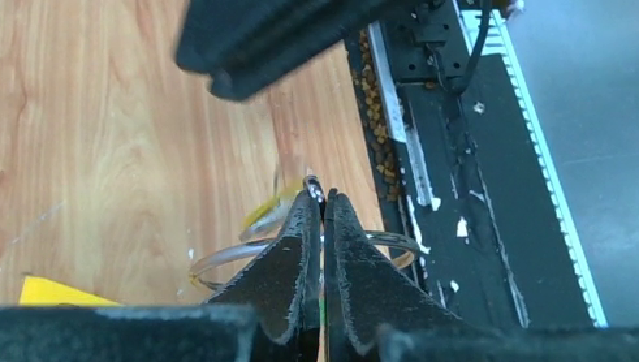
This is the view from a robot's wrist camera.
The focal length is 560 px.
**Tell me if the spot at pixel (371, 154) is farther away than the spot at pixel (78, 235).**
yes

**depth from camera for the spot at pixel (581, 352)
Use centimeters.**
3.4

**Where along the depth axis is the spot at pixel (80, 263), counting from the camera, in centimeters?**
37.4

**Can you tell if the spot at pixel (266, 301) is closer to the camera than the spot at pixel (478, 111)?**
yes

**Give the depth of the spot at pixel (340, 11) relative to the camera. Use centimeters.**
13.8

